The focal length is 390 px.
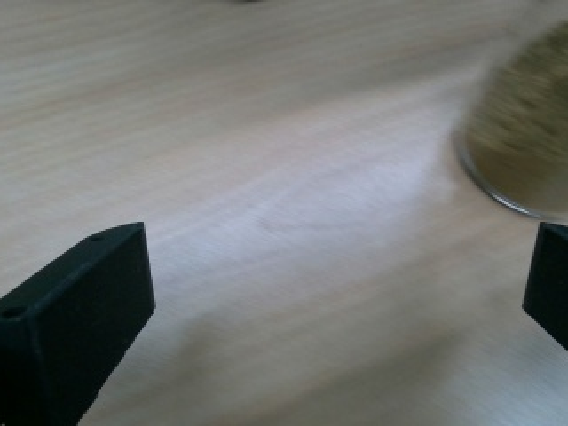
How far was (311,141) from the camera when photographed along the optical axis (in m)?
0.189

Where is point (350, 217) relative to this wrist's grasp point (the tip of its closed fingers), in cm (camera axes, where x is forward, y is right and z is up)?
(6.0, 1.6, 0.6)

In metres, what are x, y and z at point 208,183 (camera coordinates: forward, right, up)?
(0.178, -0.034, 0.013)

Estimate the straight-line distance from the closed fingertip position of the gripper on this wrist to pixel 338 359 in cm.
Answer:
6.0

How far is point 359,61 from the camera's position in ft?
0.702

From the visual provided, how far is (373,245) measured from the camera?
0.552 feet

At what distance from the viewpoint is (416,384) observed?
0.475ft

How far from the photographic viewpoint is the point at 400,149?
0.190 meters

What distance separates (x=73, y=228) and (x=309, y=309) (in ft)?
0.346

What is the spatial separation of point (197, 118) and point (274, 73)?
4.9 centimetres

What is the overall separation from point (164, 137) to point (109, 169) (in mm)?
29

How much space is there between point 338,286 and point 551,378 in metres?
0.091

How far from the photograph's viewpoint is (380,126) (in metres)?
0.195

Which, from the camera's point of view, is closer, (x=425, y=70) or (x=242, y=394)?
(x=242, y=394)

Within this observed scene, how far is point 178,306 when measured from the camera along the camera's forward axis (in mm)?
154

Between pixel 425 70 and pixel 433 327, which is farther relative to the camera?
pixel 425 70

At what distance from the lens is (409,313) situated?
0.156 metres

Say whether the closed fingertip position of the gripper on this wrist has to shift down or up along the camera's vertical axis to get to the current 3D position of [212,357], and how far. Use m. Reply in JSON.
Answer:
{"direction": "down", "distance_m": 0.047}

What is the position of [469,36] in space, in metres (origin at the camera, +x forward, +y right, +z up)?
(0.228, 0.113, 0.107)

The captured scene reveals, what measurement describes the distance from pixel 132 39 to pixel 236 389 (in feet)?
0.625

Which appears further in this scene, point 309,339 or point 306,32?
point 306,32

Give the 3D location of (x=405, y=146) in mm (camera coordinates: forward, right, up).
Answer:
(190, 61, 33)

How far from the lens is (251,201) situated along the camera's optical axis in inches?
6.87

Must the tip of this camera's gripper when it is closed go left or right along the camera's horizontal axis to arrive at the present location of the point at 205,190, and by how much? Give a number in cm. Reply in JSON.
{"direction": "left", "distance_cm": 4.9}

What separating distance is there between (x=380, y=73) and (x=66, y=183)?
16.7 centimetres
